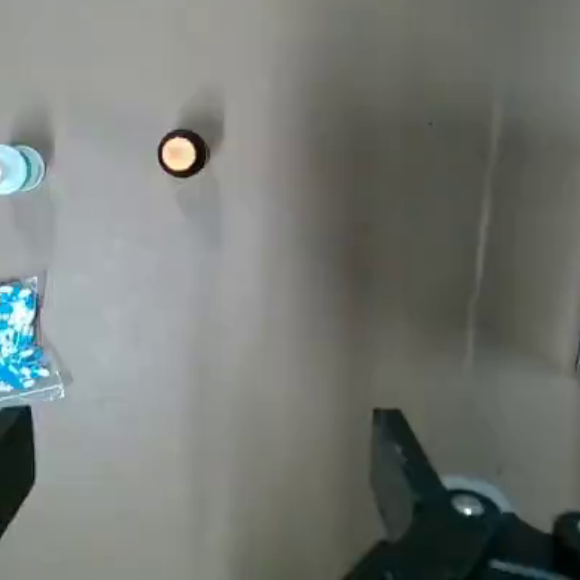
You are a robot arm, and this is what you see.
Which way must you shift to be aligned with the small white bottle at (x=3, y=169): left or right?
Should be left.
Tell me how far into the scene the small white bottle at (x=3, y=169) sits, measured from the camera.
I'd estimate 0.510 meters.
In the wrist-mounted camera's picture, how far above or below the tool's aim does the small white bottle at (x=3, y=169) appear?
A correction of 0.059 meters up.
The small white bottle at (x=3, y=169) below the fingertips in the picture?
No.
